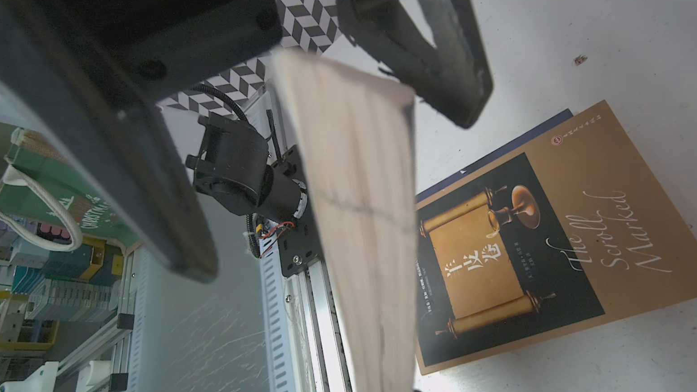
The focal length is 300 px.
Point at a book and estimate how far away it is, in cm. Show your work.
Position in the image: (557, 242)
Edges: (519, 138), (573, 331)
Span in pixels = sqrt((573 - 519)^2 + (331 - 138)^2) = 200 px
True span ≈ 17.0 cm
Depth = focal length * true span / span in pixels = 300 * 17.0 / 200 = 25.5 cm
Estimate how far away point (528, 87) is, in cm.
31.2
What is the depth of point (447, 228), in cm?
29.9
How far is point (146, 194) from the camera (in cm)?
6.4
